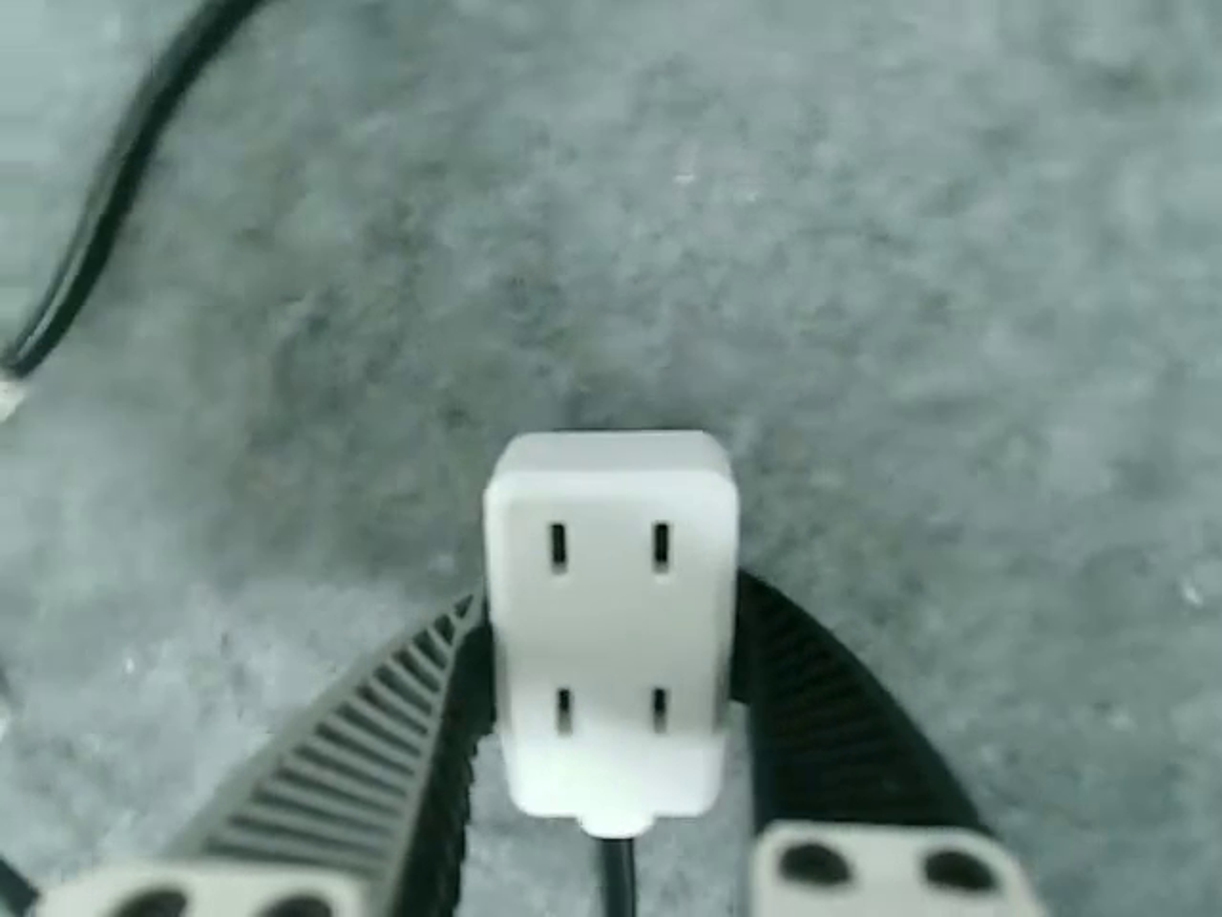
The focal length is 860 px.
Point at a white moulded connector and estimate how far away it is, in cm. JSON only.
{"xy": [608, 526], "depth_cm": 10.0}
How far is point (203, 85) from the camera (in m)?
0.110
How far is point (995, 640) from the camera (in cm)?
12.2
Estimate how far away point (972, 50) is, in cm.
10.1
